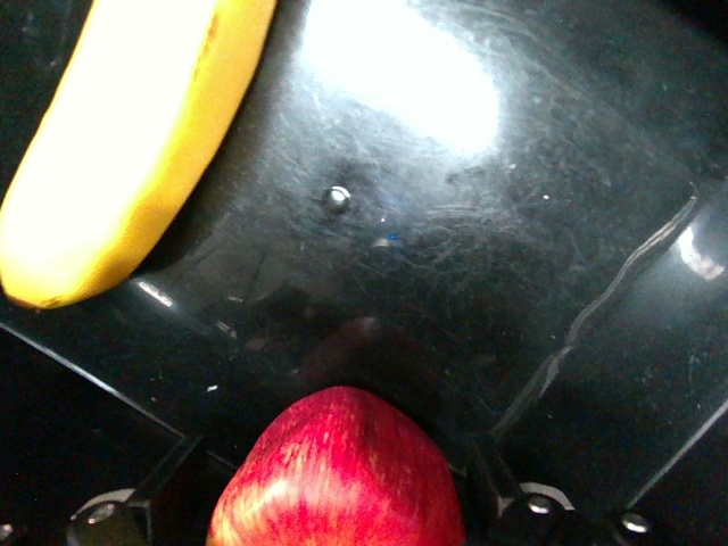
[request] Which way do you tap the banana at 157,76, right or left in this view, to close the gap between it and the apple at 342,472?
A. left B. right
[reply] B
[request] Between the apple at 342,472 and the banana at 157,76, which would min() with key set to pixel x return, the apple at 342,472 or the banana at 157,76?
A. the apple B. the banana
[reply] B
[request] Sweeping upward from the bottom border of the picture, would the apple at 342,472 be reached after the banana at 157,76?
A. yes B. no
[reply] B
